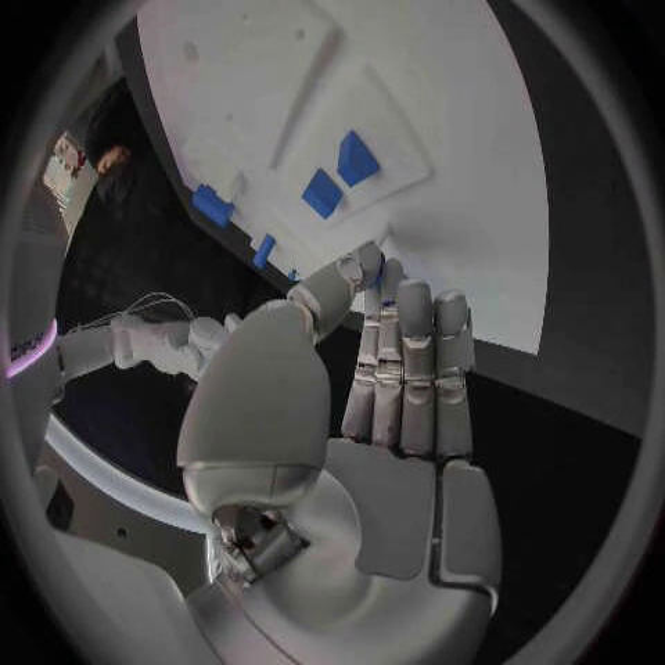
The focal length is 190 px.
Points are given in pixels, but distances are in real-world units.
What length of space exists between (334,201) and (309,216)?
2.60 inches

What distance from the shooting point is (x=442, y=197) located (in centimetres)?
8.1

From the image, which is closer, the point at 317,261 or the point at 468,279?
the point at 468,279

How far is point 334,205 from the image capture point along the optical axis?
0.349ft

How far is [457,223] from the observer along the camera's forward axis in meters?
0.087

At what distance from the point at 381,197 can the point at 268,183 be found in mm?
117

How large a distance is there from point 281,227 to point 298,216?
0.045 m

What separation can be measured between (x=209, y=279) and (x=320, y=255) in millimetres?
922

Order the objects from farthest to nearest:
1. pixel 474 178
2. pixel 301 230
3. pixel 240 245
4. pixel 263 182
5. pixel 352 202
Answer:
pixel 240 245 → pixel 301 230 → pixel 263 182 → pixel 352 202 → pixel 474 178

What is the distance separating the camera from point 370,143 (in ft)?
0.232

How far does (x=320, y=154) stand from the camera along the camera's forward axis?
0.091m

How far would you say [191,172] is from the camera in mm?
160

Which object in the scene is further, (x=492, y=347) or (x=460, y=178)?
(x=492, y=347)

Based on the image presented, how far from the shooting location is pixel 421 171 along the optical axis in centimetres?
6.9

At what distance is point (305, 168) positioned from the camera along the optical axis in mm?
108

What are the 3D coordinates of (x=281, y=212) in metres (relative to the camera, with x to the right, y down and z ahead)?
(-0.058, -0.104, 0.184)

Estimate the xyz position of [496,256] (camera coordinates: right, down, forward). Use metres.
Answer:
(0.097, -0.036, 0.085)

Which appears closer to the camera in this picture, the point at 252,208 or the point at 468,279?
the point at 468,279

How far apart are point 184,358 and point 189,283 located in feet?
2.345

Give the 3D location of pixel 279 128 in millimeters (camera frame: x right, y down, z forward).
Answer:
(-34, -99, 85)

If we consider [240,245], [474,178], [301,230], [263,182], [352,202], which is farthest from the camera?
[240,245]

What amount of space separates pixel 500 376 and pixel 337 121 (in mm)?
317

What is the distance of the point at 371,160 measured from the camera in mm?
76
